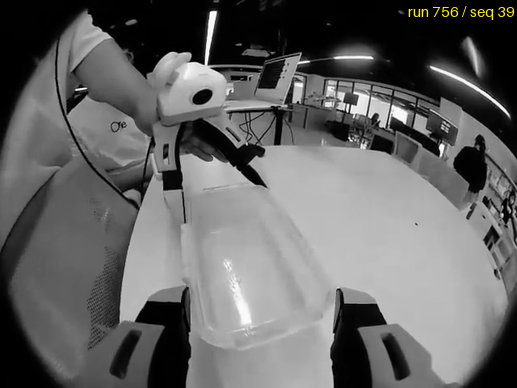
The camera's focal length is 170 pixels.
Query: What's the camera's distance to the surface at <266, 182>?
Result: ~22.6 cm
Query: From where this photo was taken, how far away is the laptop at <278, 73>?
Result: ~55.7 cm
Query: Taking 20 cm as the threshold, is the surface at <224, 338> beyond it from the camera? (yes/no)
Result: no
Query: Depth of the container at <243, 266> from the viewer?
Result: ~17.5 cm
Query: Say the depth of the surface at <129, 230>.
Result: ~24.5 cm
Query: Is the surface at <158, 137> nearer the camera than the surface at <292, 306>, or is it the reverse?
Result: the surface at <292, 306>
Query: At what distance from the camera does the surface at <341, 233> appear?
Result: ~26.2 cm
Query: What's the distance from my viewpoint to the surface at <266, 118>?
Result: ~372.3 cm
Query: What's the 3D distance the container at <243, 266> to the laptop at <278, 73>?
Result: ~74.1 cm
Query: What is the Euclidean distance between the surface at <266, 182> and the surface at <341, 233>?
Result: ~15.6 cm
